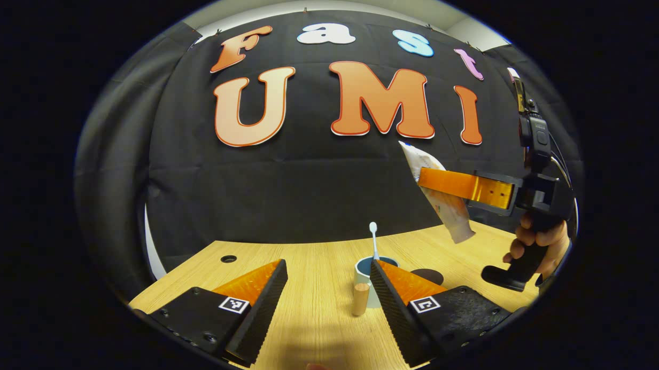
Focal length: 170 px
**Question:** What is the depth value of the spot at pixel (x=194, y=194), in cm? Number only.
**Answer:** 51.7

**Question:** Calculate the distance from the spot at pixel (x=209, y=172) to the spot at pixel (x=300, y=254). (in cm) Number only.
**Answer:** 45.7

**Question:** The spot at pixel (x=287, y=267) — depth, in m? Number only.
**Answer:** 0.415

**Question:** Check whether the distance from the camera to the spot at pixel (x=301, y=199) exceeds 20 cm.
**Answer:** Yes

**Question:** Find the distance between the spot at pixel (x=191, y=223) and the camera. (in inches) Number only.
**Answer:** 21.1

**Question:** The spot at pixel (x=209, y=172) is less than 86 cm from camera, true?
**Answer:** Yes

